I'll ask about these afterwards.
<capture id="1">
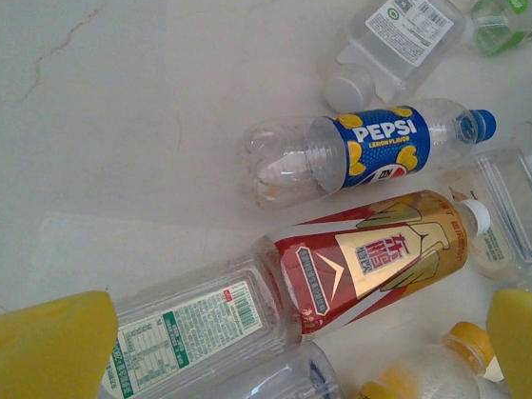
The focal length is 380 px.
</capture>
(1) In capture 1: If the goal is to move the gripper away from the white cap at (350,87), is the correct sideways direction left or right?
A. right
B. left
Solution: B.
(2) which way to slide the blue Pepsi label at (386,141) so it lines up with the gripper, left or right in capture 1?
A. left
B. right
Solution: A.
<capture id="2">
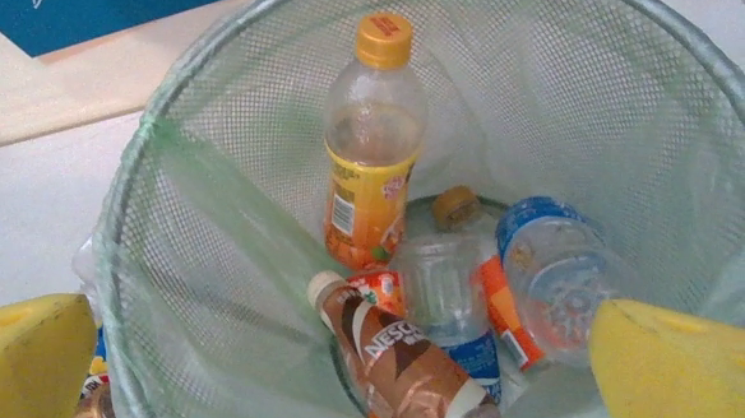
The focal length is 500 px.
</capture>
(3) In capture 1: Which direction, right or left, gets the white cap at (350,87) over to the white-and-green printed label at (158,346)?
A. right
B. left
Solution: B.
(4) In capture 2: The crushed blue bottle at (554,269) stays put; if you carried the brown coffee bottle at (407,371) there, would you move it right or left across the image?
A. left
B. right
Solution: B.
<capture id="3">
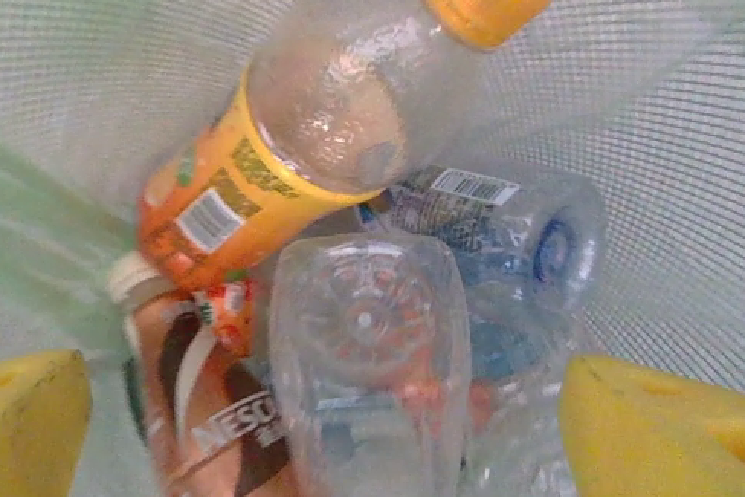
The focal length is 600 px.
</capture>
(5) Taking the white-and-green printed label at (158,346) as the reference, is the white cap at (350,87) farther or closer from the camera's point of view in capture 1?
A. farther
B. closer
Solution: A.
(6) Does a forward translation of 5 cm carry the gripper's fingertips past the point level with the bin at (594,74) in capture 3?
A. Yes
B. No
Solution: B.
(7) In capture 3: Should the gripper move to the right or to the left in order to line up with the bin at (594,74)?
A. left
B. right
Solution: B.
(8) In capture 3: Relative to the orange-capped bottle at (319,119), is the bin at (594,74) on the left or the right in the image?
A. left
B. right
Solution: B.
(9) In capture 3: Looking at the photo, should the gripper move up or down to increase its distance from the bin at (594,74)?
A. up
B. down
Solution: B.
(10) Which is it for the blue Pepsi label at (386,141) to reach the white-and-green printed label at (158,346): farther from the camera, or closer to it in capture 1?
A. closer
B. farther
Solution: A.
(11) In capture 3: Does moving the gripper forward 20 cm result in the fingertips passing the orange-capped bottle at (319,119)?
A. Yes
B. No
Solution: A.
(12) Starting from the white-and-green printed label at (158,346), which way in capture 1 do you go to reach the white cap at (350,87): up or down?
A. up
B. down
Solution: A.
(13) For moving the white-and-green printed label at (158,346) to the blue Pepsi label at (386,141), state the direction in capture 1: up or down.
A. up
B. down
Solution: A.
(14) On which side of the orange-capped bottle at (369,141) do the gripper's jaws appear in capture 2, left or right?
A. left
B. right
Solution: A.
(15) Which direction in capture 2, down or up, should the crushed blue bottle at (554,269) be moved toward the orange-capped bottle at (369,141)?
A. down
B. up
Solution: B.
